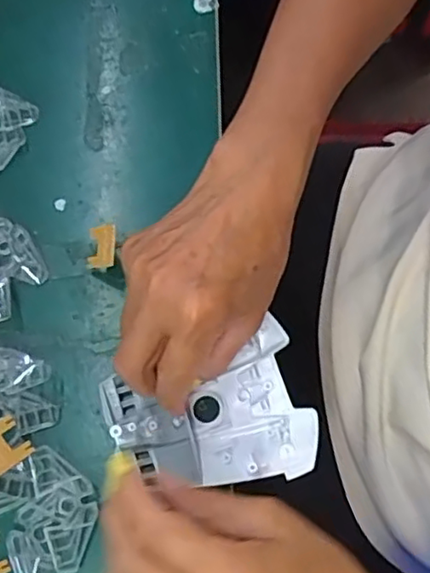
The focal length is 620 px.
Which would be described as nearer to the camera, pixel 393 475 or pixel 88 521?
pixel 88 521

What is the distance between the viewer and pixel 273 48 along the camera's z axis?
34.9 centimetres

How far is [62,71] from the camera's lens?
43.8cm

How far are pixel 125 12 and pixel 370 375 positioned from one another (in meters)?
0.309

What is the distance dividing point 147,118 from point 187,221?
14.7 cm

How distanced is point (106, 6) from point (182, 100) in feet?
0.304

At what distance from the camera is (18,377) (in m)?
0.343

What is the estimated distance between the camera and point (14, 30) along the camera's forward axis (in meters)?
0.441

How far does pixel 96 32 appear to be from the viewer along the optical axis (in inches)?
17.70

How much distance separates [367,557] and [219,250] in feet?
0.931

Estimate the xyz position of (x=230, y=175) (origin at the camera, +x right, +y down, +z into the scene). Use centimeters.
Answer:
(0.8, -5.4, 31.4)

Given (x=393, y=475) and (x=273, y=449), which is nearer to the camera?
(x=273, y=449)

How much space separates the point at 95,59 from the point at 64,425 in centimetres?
25.5

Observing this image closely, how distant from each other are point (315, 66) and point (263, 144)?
0.058 metres

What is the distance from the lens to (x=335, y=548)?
27.7 centimetres

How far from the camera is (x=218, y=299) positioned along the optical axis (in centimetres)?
28.6

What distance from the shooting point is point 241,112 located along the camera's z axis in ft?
1.109

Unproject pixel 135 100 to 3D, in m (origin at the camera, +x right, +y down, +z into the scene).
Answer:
(-0.054, -0.124, 0.434)

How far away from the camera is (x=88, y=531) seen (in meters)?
0.327

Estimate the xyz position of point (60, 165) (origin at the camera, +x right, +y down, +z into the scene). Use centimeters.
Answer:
(-10.2, -7.8, 41.4)
